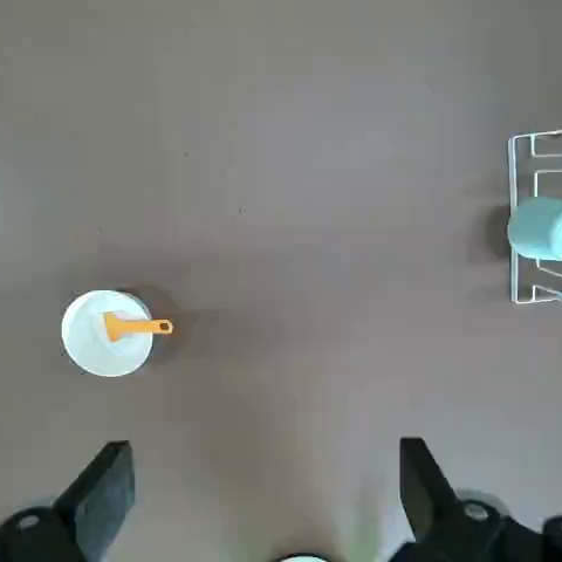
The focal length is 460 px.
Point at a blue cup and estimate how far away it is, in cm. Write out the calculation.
Position in the image: (549, 228)
Opposite edges: (552, 260), (559, 200)
Span in the image = sqrt((559 - 552)^2 + (260 - 200)^2) = 60 px
Real span: about 6.9 cm
Depth = focal length * real span / span in the image = 460 * 6.9 / 60 = 52.9 cm
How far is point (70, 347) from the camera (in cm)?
59.9
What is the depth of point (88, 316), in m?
0.615
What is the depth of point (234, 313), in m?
0.641
